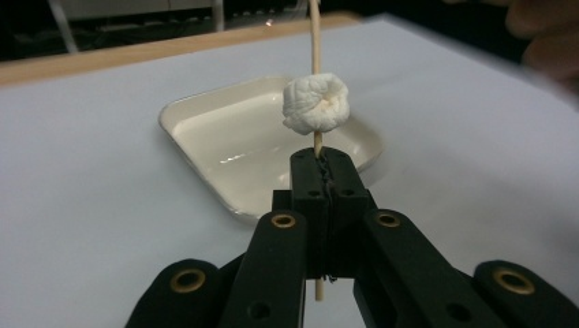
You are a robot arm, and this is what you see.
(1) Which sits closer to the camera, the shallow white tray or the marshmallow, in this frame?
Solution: The marshmallow
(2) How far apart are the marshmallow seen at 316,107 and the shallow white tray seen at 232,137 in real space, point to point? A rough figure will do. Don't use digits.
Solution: One hundred fifty-three millimetres
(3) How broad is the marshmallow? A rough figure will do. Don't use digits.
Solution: Twenty-five millimetres
